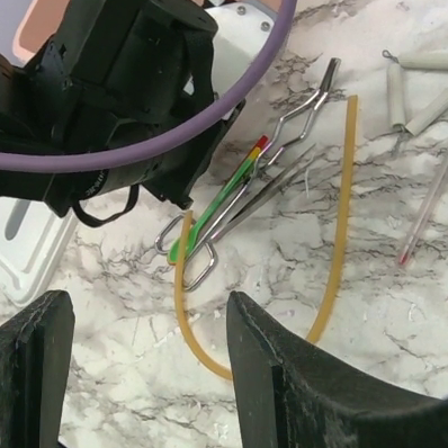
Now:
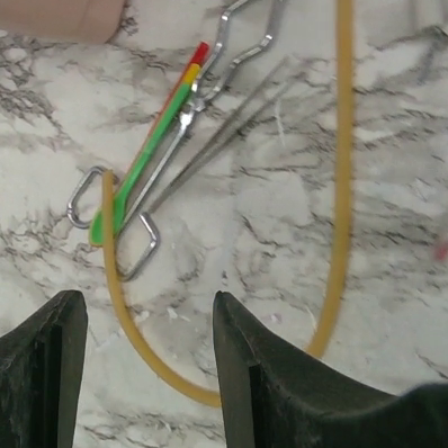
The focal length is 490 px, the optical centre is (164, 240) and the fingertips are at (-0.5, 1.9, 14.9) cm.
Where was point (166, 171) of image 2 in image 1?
[228, 214]
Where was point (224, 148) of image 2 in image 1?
[269, 199]
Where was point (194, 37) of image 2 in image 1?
[259, 134]
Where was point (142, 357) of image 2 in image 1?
[190, 348]
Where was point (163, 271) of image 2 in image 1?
[216, 283]
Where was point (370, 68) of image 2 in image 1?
[365, 150]
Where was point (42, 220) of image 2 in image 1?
[134, 251]
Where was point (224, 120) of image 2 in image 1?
[270, 181]
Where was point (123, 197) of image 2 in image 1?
[195, 232]
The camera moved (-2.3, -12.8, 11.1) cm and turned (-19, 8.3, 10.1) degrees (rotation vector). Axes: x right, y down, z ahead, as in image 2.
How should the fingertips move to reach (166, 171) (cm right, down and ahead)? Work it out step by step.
Same point in image 1: (228, 214)
Lens distortion: small
Corrected for the turn = (228, 214) rotated by (19, -8.3, -10.1) degrees = (138, 38)
Shift in y = 38 − 171 = -133 px
Pixels from centre = 38 − 240 = -202 px
Depth = (focal length × move down − pixels from centre × move ahead) / shift = (490 × (-12.8) − (-202) × 11.1) / (-133) = (-6272 − (-2242.2)) / (-133) = -4029.8 / (-133) = 30.3 cm
Right of the camera = (x − centre x) × depth / focal length = (166 − 164) × 30.3 / 490 = 0.1 cm
Down from the camera = (y − centre y) × depth / focal length = (171 − 240) × 30.3 / 490 = -4.3 cm
Offset = (right, down, depth) − fingertips = (0.1, -4.3, 30.3) − (-0.5, 1.9, 14.9) = (0.6, -6.2, 15.4) cm
Would closing now pinch that exact spot? no
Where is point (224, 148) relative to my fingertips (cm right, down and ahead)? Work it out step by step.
Same point in image 1: (269, 199)
Lens distortion: small
Corrected for the turn = (269, 199) rotated by (19, -8.3, -10.1) degrees = (178, 14)
Shift in y = 14 − 148 = -134 px
Pixels from centre = 14 − 240 = -226 px
Depth = (focal length × move down − pixels from centre × move ahead) / shift = (490 × (-12.8) − (-226) × 11.1) / (-134) = (-6272 − (-2508.6)) / (-134) = -3763.4 / (-134) = 28.1 cm
Right of the camera = (x − centre x) × depth / focal length = (224 − 164) × 28.1 / 490 = 3.4 cm
Down from the camera = (y − centre y) × depth / focal length = (148 − 240) × 28.1 / 490 = -5.3 cm
Offset = (right, down, depth) − fingertips = (3.4, -5.3, 28.1) − (-0.5, 1.9, 14.9) = (3.9, -7.2, 13.2) cm
Would closing now pinch that exact spot? no
